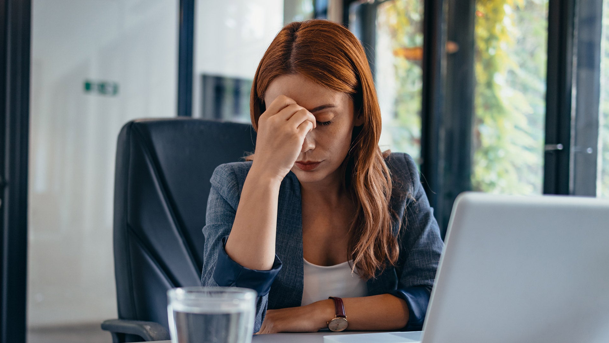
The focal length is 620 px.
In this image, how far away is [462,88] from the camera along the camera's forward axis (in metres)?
3.22

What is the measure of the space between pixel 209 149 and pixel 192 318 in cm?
103

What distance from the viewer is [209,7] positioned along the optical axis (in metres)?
3.91

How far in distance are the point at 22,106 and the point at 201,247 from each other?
91.5 inches

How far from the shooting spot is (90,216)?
353cm

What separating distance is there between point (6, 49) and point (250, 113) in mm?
2449

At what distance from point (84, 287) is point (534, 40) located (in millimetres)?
2665

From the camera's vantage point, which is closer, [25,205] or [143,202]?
[143,202]

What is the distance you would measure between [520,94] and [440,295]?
7.93 feet

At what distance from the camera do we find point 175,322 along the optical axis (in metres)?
0.51

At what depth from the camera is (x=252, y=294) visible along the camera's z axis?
516 mm

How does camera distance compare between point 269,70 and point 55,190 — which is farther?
point 55,190

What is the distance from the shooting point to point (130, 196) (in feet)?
4.38

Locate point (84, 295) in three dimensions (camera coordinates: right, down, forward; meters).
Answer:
(-1.24, 0.70, 3.48)

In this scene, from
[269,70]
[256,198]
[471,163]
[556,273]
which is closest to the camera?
[556,273]

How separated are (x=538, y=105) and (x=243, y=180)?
1.87 meters

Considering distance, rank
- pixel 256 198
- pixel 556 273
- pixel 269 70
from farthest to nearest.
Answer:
pixel 269 70 → pixel 256 198 → pixel 556 273

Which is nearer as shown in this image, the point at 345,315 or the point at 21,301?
the point at 345,315

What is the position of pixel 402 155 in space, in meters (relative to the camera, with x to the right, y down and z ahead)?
(0.23, -0.04, 1.48)

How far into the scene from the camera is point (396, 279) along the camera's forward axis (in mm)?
1285

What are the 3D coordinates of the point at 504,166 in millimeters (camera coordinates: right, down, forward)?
(938, -25, 2932)

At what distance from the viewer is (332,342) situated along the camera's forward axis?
2.58ft

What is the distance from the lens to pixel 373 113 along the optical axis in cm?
131
